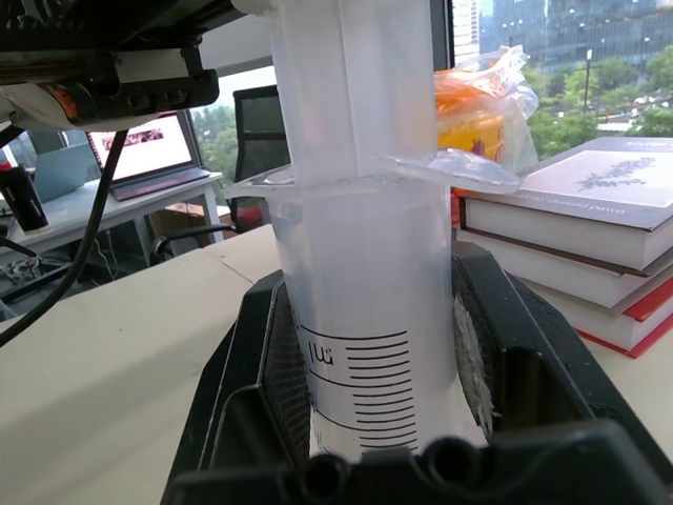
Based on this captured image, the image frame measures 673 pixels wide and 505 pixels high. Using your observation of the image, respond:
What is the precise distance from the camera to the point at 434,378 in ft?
0.275

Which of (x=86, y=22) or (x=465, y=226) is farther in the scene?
(x=465, y=226)

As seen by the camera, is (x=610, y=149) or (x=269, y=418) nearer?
(x=269, y=418)

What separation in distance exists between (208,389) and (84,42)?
9.4cm

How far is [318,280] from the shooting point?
77mm

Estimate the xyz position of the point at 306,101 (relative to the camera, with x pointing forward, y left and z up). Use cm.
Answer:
(7.1, 0.4, 2.6)

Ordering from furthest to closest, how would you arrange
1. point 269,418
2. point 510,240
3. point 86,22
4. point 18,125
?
point 510,240 → point 18,125 → point 86,22 → point 269,418

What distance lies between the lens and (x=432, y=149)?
0.250 ft

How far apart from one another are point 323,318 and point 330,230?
0.057 ft

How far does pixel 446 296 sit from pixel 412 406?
0.023 metres

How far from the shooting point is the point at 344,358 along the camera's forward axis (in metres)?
0.080

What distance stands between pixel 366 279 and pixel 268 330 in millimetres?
20

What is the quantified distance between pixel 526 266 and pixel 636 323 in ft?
0.297

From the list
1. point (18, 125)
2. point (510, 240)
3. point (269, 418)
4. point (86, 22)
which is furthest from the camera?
point (510, 240)

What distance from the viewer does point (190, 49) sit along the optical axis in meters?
0.122

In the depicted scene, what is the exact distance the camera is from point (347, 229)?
0.072m

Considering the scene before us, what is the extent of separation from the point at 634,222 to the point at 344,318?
300mm

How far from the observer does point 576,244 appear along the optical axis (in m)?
0.314

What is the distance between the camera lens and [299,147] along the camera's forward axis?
0.075 m

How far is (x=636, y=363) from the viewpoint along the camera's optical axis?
31.7 cm

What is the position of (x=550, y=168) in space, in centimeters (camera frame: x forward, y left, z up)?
(42.5, -22.7, 8.6)

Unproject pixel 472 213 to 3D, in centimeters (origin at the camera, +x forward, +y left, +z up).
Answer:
(37.1, -12.7, 3.5)
